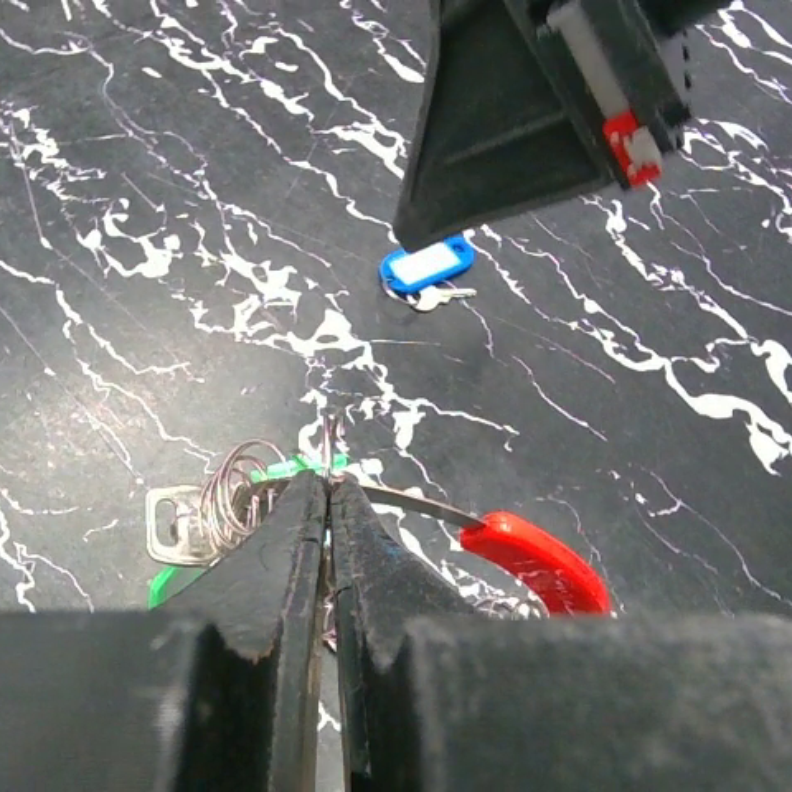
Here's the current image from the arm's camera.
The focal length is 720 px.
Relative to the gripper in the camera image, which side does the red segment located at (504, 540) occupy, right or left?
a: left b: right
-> b
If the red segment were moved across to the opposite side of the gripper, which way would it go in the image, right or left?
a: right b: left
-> b
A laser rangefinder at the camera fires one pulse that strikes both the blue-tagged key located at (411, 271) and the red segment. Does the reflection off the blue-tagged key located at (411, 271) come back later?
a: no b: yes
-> b
